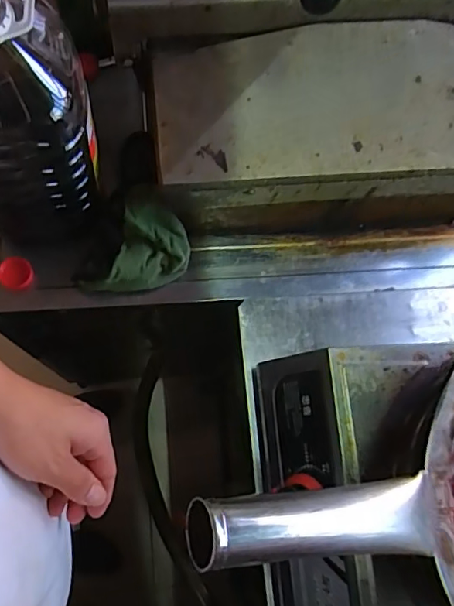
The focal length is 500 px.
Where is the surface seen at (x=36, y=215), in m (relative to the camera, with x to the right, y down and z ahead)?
(-0.219, -0.099, 0.548)

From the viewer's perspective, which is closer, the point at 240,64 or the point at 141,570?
the point at 240,64

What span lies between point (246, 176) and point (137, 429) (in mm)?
610

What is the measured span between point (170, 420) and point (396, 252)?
88.5 centimetres

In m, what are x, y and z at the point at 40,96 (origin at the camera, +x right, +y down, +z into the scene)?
(-0.165, -0.181, 0.423)

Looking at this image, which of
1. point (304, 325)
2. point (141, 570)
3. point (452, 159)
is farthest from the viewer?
point (141, 570)

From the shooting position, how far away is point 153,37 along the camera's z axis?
542mm

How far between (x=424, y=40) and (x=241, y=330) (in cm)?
38.2

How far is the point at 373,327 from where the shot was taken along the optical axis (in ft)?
2.174

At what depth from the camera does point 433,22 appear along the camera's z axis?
58.3 cm

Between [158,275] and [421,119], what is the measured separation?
0.337 metres

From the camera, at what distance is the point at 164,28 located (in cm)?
53.4

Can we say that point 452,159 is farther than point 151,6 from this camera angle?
Yes

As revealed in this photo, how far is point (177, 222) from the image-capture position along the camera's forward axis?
2.035 feet

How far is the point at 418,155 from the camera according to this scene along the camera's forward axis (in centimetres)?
56.5

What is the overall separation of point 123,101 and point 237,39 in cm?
24.8

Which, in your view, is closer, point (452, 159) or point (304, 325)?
point (452, 159)

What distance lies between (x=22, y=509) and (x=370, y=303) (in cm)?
49.2

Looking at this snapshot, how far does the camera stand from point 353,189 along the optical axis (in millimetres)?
582

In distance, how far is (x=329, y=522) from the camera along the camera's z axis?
0.320 m

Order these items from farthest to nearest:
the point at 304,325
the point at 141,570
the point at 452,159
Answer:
the point at 141,570 → the point at 304,325 → the point at 452,159

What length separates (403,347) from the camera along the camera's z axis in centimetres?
53.1

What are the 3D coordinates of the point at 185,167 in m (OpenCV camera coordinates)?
(-0.047, -0.141, 0.521)
